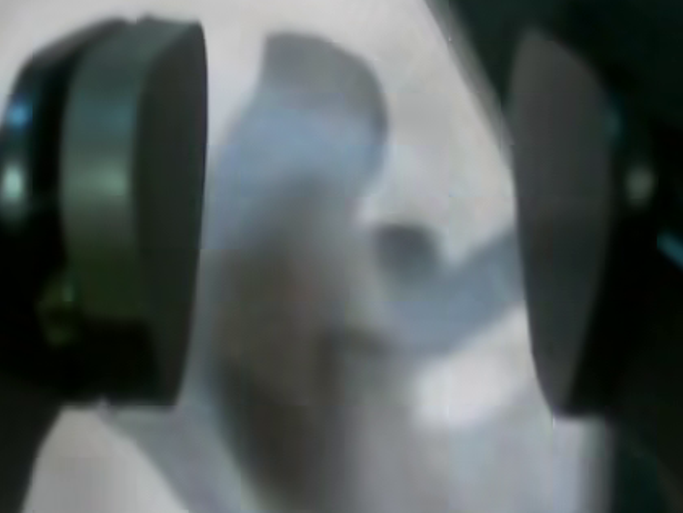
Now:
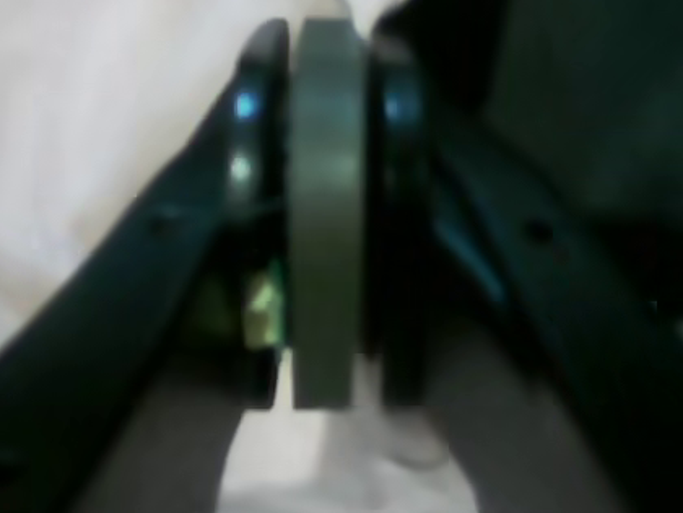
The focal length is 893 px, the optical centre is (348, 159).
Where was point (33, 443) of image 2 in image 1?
on the gripper
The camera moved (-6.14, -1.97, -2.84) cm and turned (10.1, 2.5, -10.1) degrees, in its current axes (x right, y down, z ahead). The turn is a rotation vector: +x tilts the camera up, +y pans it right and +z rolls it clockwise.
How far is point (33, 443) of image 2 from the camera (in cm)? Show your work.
Match in image 1: it moves with the camera, so can't triangulate
Depth by eye ≈ 6.0 cm
